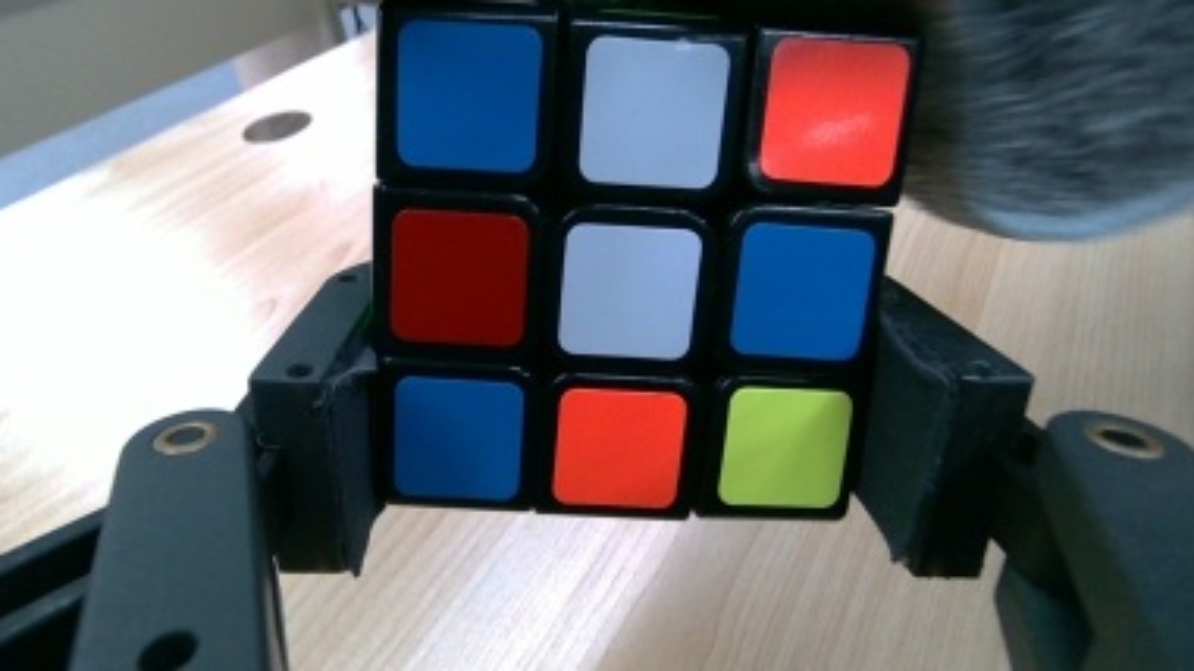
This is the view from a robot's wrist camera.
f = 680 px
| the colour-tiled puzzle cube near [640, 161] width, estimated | 5.9 cm |
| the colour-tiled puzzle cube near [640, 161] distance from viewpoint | 7.8 cm |
